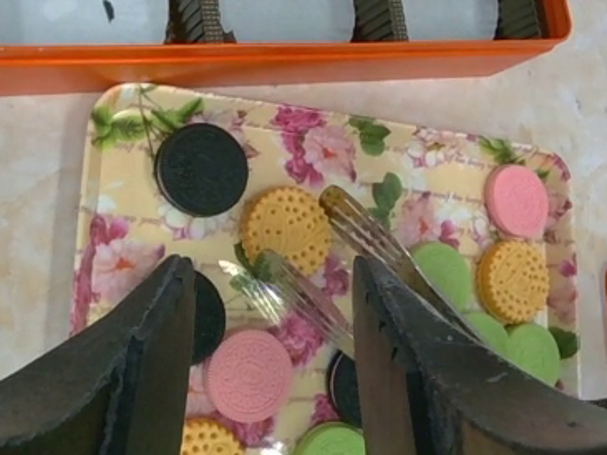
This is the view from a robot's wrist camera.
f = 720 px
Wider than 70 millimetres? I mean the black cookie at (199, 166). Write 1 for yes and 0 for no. 0
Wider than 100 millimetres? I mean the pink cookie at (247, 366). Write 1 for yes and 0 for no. 0
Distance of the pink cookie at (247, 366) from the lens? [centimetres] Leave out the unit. 34.7
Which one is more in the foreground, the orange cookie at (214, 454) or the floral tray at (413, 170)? orange cookie
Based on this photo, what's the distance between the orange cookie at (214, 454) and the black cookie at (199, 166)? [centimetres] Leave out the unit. 13.5
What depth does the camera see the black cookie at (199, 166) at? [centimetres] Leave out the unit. 35.2
